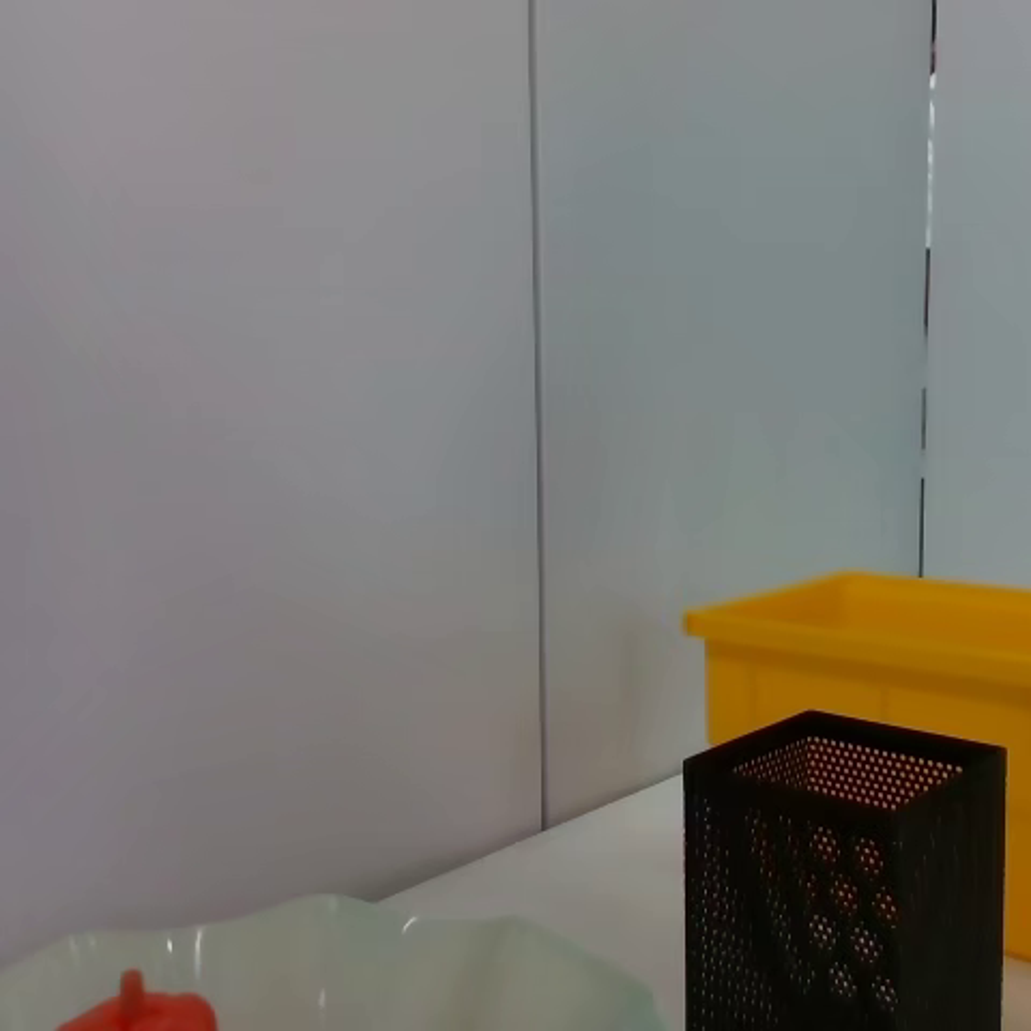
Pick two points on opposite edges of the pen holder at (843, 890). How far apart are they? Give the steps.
Real size ≈ 9.6 cm
Edge pixels: (686, 870), (1004, 870)
Size in the image = 1004 - 686 = 318 px
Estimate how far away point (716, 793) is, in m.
0.38
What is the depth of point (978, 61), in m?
0.90
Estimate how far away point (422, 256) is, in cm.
54.1
